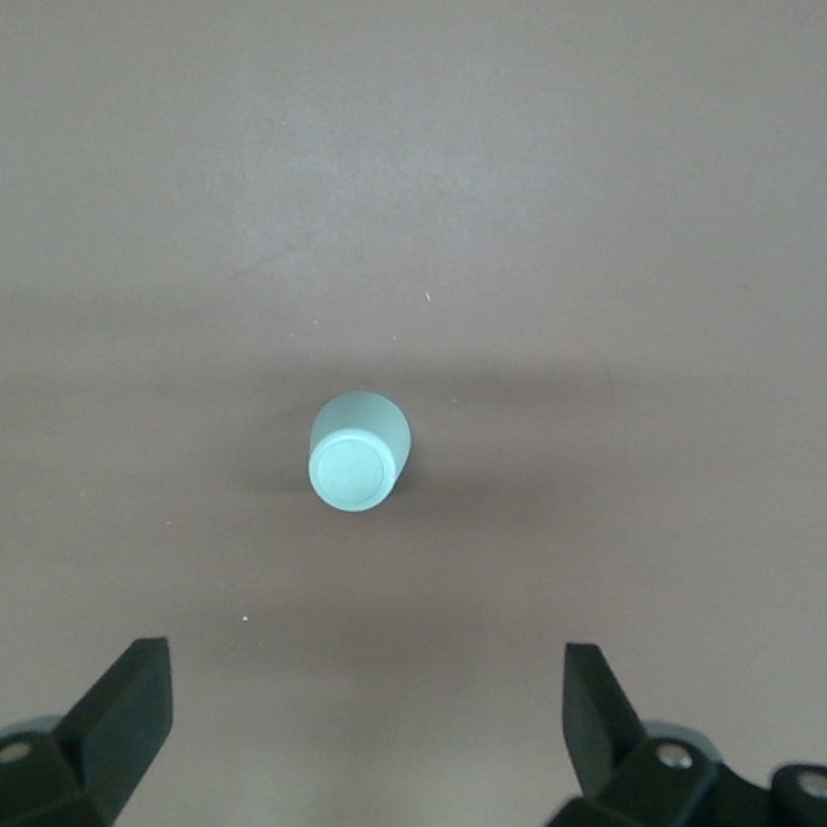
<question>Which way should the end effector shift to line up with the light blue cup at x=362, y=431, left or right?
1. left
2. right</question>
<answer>1. left</answer>
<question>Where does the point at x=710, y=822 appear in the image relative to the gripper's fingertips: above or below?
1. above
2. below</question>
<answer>2. below</answer>
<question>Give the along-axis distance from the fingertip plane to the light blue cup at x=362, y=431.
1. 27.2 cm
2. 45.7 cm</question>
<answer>1. 27.2 cm</answer>
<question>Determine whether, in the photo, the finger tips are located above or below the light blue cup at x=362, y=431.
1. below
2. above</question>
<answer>1. below</answer>
